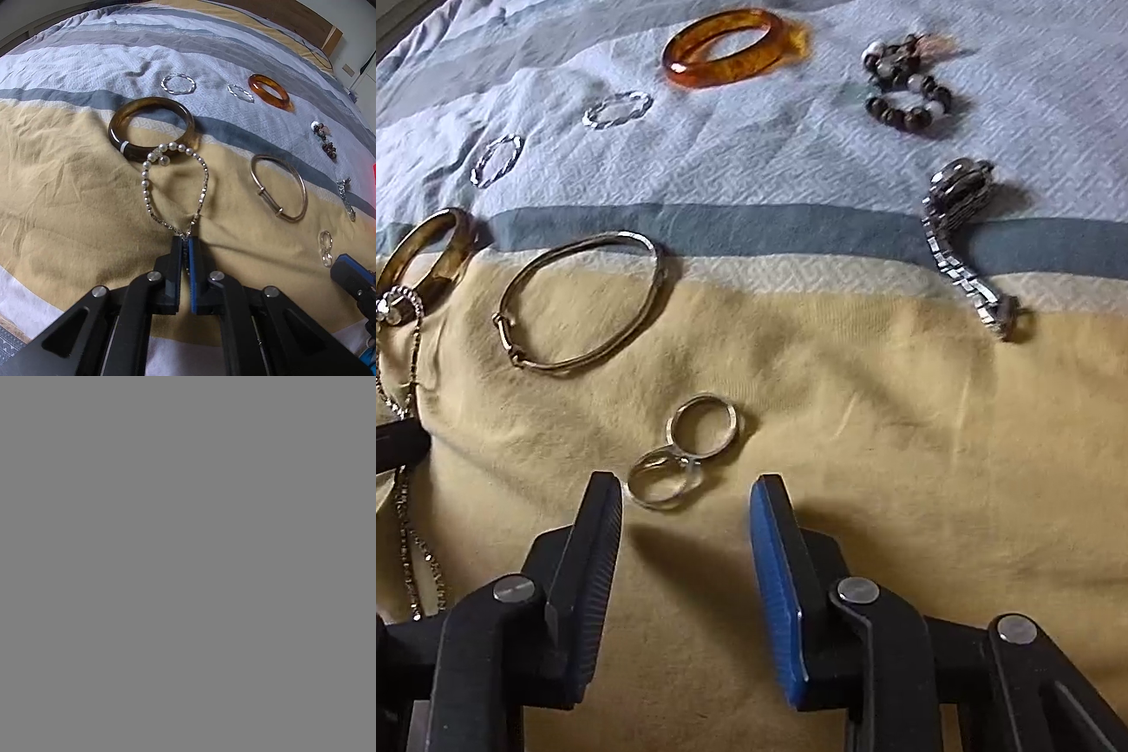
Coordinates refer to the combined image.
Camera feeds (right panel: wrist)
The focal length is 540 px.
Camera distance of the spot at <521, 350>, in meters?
0.178 m
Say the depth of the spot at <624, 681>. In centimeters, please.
11.3 cm
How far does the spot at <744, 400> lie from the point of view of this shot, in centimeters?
15.1 cm
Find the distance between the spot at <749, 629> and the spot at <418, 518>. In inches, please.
4.8 in
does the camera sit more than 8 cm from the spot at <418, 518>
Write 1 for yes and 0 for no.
1
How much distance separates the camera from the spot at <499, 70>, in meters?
0.398 m
